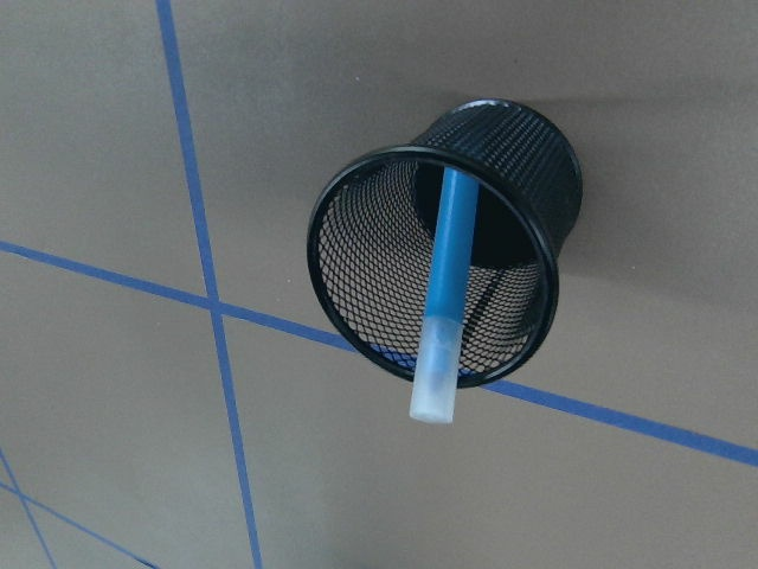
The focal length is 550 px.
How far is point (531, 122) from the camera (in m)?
0.22
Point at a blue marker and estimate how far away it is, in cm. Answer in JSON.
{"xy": [435, 379], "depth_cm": 19.2}
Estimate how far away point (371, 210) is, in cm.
23.8
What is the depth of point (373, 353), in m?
0.21
